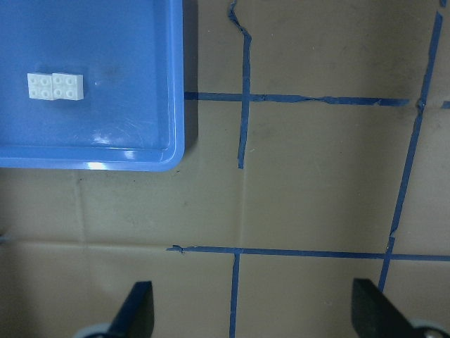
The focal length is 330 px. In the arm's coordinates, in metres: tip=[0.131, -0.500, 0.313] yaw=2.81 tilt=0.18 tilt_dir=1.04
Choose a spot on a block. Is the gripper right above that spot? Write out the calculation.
Block: at (39, 82)
Where the gripper would land: (243, 151)
Gap right in the image: about -0.266 m
Gap up in the image: about 0.099 m
Image right, in the arm's axes = (cos(yaw), sin(yaw)) = (cos(2.81), sin(2.81)) = (-0.946, 0.326)
Image up, in the arm's axes = (-sin(yaw), cos(yaw)) = (-0.326, -0.946)
Move = gap right * image right + gap up * image up = -0.266 * (-0.946, 0.326) + 0.099 * (-0.326, -0.946) = (0.219, -0.180) m
Target = tip + move = (0.131, -0.500) + (0.219, -0.180) = (0.350, -0.680) m
Length of the move = sqrt(0.219^2 + (-0.180)^2) = 0.283 m
Lined up (within 0.02 m)? 0.283 >= 0.02, so no
